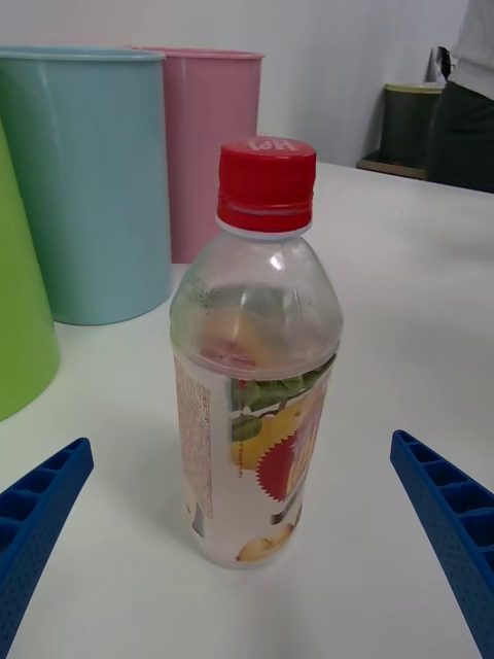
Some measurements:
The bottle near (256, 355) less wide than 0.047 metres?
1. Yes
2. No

2.

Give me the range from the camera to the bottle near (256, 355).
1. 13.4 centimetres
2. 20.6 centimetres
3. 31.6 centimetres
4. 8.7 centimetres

1.

